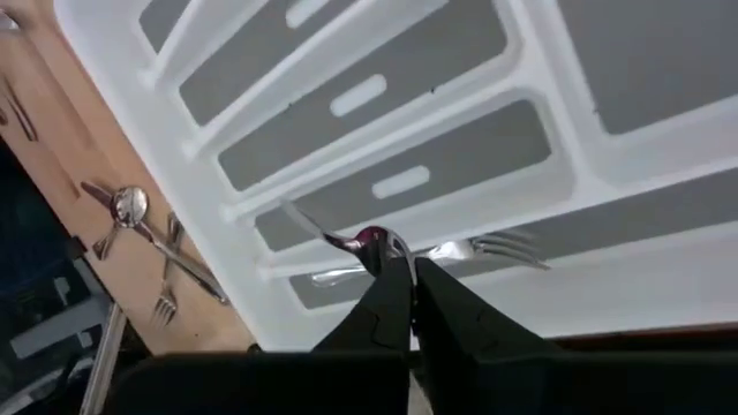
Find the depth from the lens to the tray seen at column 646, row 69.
16.1 cm
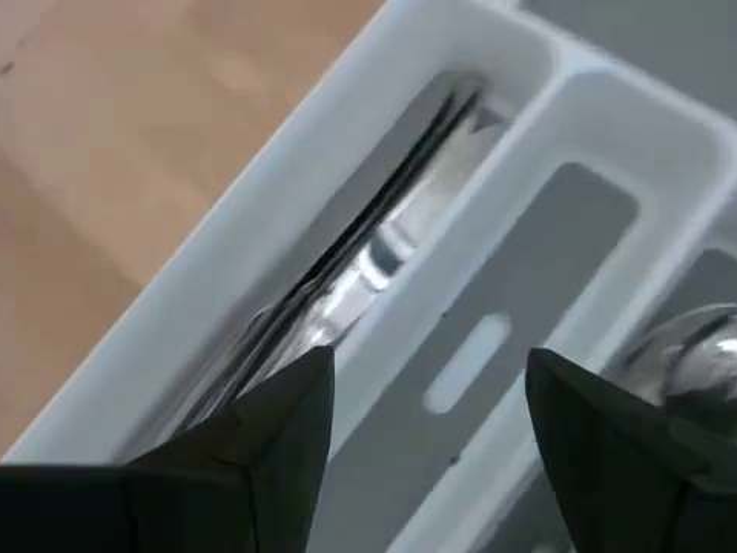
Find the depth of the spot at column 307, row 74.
22.8 cm
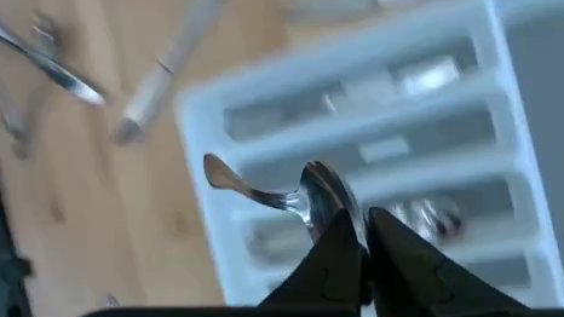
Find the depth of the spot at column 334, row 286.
6.4 cm
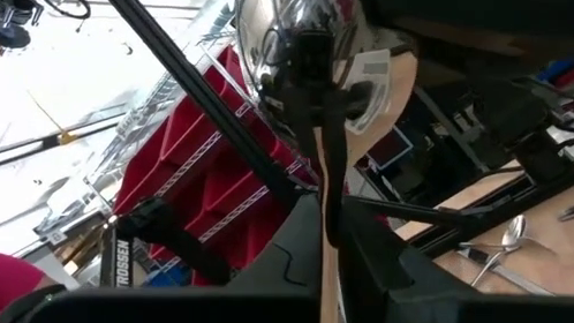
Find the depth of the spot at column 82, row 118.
455.3 cm
